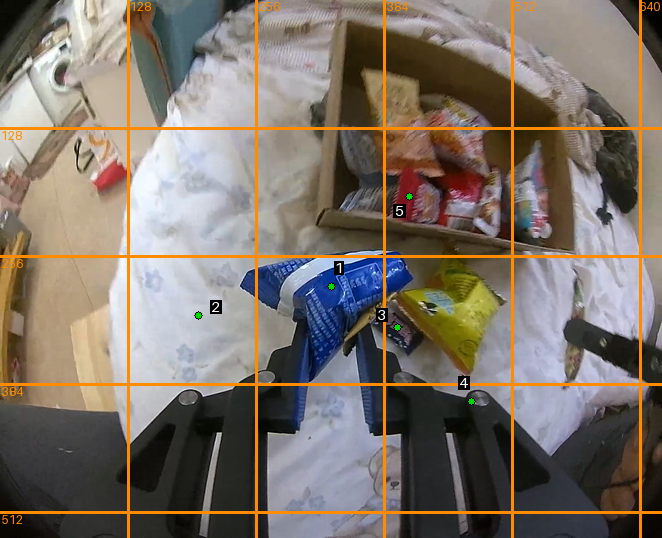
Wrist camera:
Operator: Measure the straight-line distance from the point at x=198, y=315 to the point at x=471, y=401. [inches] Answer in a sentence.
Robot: The point at x=198, y=315 and the point at x=471, y=401 sit about 8.0in from each other.
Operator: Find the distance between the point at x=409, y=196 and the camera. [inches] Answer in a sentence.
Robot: The point at x=409, y=196 is at a depth of 7.3in.
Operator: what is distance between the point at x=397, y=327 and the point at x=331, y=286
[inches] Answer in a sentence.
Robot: As the crow flies, the point at x=397, y=327 to the point at x=331, y=286 is 4.5in.
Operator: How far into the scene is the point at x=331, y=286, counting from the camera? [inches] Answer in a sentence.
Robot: The scene depth at the point at x=331, y=286 is 4.3in.
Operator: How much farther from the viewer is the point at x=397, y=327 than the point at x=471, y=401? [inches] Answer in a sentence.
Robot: Seen from the camera, the point at x=397, y=327 lies further off than the point at x=471, y=401 by about 5.5in.
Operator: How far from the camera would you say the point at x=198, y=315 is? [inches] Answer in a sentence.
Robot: The range from the camera to the point at x=198, y=315 is 7.5in.
